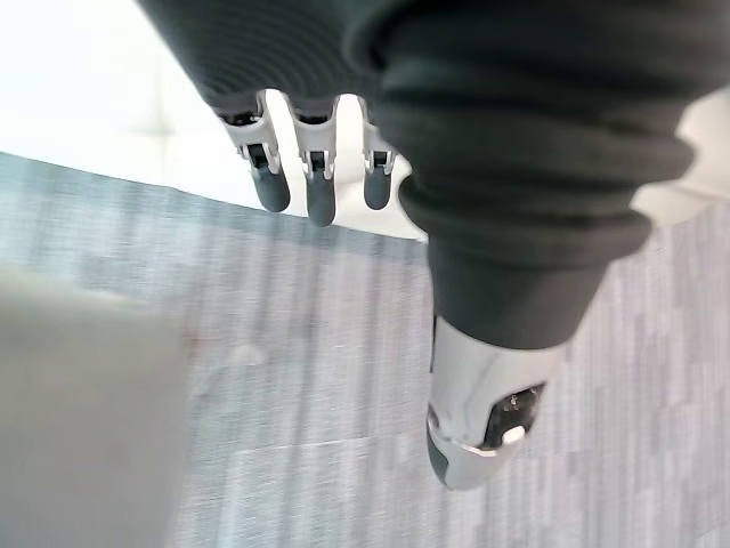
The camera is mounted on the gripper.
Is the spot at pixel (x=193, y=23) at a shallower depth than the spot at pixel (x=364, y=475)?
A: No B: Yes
B: Yes
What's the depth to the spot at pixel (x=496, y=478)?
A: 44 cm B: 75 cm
B: 75 cm
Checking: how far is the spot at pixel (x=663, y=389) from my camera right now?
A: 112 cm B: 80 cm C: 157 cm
A: 112 cm
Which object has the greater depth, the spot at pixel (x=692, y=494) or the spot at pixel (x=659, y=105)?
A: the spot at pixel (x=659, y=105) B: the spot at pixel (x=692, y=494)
B: the spot at pixel (x=692, y=494)
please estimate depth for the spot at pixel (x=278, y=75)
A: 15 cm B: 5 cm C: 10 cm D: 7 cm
D: 7 cm
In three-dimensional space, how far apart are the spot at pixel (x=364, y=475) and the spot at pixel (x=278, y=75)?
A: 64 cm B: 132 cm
A: 64 cm
